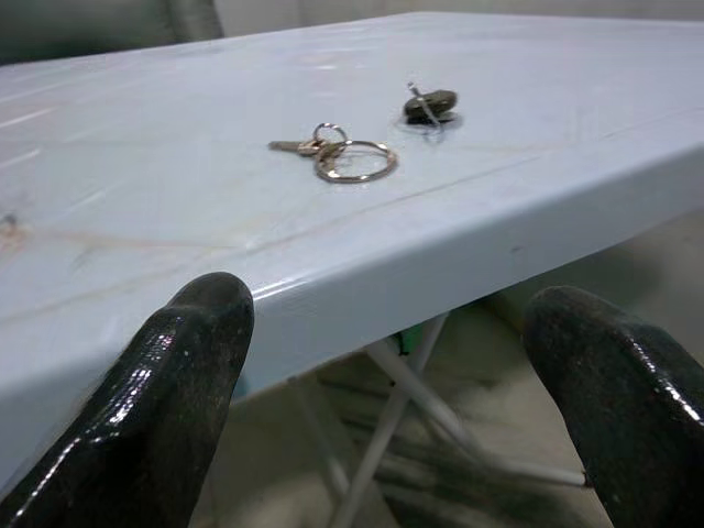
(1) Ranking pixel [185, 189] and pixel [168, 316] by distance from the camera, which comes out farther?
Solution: pixel [185, 189]
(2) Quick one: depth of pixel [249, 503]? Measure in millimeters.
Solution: 824
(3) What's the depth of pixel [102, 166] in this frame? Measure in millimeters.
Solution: 271
